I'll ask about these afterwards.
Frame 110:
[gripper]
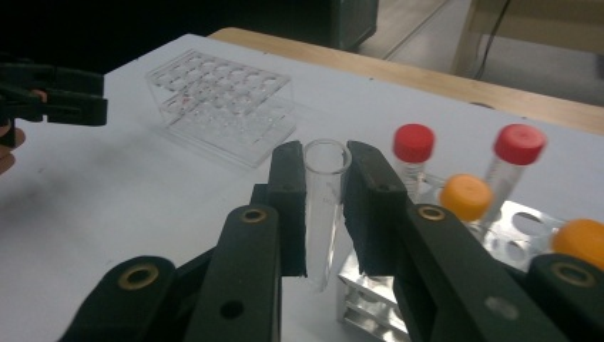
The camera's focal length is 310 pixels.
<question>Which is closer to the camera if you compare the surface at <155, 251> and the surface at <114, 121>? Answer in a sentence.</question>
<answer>It looks like the surface at <155, 251> is nearer.</answer>
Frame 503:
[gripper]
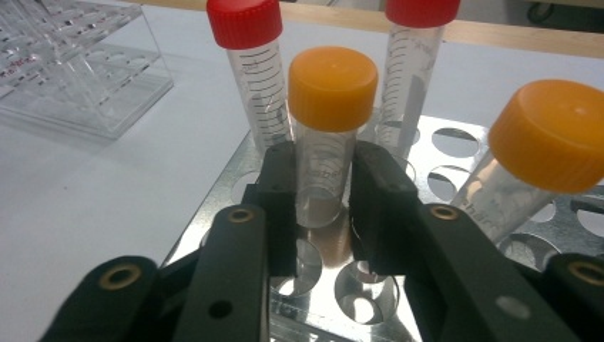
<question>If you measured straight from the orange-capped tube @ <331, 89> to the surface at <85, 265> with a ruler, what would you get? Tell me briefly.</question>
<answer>Around 187 mm, point to point.</answer>
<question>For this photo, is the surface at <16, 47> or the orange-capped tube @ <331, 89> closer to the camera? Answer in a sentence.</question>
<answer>It's the orange-capped tube @ <331, 89>.</answer>
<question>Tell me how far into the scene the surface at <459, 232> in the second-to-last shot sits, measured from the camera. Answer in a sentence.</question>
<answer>That's 66 mm.</answer>
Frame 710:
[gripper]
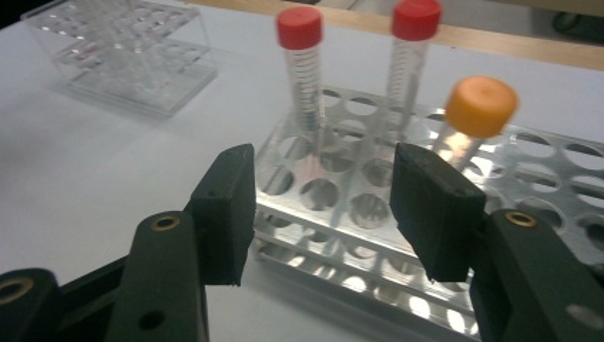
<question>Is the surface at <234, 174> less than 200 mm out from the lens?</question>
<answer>Yes.</answer>
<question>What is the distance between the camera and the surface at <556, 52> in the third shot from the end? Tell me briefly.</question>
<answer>Looks like 1892 mm.</answer>
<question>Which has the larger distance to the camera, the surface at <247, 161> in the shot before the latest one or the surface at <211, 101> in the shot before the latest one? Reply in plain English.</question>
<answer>the surface at <211, 101> in the shot before the latest one</answer>
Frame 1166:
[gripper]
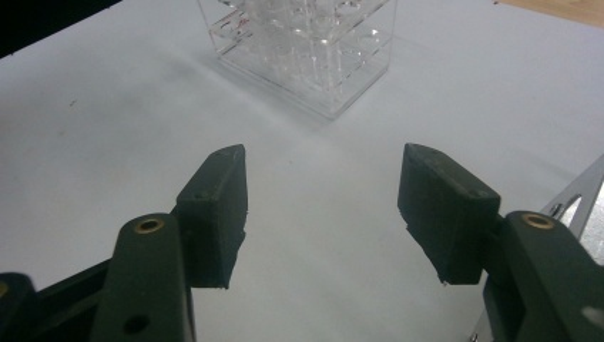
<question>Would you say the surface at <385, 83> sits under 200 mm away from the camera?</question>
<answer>No.</answer>
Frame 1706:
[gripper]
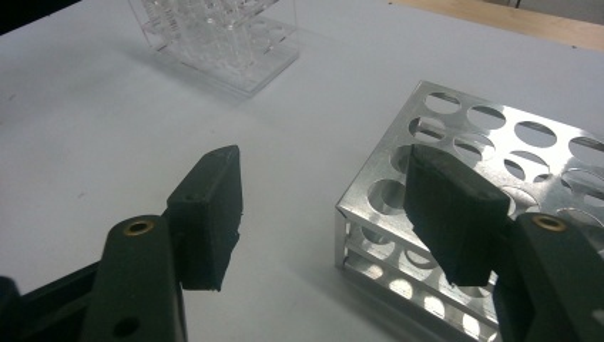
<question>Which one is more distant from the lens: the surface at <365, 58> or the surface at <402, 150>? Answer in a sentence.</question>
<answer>The surface at <365, 58> is further away.</answer>
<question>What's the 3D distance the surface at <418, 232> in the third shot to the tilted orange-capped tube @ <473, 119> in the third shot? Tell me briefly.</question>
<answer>Around 43 mm, point to point.</answer>
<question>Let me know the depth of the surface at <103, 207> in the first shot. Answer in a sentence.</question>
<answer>It's 315 mm away.</answer>
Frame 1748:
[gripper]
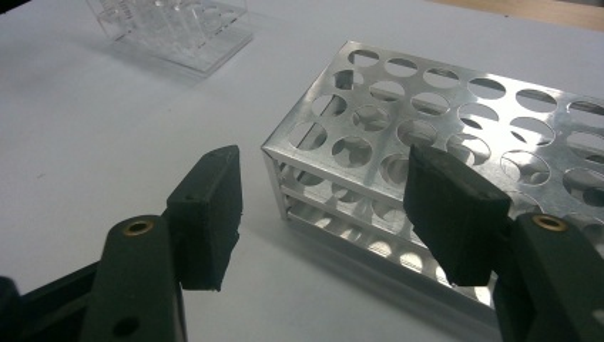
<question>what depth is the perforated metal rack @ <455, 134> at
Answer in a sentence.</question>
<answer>It's 145 mm away.</answer>
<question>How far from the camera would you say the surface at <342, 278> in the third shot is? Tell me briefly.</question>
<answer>Roughly 183 mm from the viewpoint.</answer>
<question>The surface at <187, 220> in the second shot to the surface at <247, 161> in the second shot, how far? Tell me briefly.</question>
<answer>About 93 mm, straight-line.</answer>
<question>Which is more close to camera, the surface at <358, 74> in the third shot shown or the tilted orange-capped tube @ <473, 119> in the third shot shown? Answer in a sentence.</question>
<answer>The tilted orange-capped tube @ <473, 119> in the third shot shown is closer to the camera.</answer>
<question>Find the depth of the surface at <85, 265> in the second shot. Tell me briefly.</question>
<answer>Close to 180 mm.</answer>
